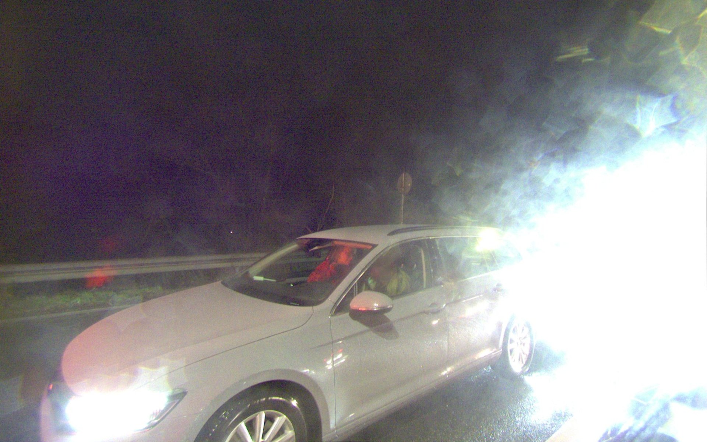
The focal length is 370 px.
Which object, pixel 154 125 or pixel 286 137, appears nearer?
pixel 154 125

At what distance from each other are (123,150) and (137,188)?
1.89 m

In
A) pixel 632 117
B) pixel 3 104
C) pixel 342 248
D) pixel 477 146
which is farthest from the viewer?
pixel 632 117

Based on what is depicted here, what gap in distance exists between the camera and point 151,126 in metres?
14.1

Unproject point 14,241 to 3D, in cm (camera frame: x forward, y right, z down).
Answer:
(1983, -1815, 131)

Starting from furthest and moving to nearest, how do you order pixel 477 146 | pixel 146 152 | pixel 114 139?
1. pixel 477 146
2. pixel 146 152
3. pixel 114 139

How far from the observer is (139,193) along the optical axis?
44.7ft

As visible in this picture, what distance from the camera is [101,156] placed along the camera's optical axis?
13.4 meters

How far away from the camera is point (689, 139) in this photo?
5485 cm

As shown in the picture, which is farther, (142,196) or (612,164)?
(612,164)

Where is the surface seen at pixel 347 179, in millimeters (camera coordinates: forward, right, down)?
(16539, -80, -1608)

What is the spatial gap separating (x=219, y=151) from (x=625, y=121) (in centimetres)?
4812

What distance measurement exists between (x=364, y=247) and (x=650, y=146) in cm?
4327

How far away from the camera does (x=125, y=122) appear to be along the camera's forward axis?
13.3 meters

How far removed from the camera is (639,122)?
4196 cm

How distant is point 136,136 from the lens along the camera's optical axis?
1408 centimetres

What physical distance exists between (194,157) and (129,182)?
3286 millimetres

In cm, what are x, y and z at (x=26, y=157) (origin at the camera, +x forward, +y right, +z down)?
(2130, -1878, -332)

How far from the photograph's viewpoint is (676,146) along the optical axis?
2202 inches

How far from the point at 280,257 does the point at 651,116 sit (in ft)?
170

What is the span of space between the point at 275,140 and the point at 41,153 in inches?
678

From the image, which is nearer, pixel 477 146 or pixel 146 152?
pixel 146 152

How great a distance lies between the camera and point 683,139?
54.8m
